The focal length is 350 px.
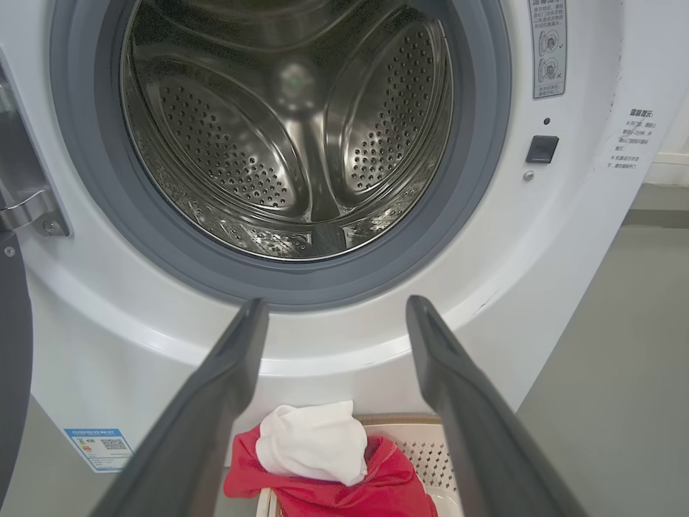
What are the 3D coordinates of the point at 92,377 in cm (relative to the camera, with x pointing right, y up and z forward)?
(-26.1, -12.3, 34.4)

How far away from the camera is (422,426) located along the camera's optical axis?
0.45m

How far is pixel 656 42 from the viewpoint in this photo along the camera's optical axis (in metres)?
0.24

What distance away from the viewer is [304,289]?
37.8 centimetres

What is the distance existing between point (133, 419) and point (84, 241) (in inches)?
8.74

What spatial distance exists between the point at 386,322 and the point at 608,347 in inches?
28.28

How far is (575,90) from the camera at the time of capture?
26.2 cm

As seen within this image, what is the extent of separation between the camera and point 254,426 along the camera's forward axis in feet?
1.34

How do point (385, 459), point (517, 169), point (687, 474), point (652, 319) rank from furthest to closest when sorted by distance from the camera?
point (652, 319)
point (687, 474)
point (385, 459)
point (517, 169)

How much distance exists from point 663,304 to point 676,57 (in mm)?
1054

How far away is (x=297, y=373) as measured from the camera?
40.1 cm

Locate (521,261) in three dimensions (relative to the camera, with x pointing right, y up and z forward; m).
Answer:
(0.174, -0.003, 0.347)

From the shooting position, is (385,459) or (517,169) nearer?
(517,169)

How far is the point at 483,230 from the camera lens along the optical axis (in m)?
0.33

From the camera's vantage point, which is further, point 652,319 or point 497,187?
point 652,319

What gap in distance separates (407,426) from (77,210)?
0.43m

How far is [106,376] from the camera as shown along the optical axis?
1.132 feet

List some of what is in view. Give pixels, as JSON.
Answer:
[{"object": "perforated steel drum", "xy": [300, 130]}]
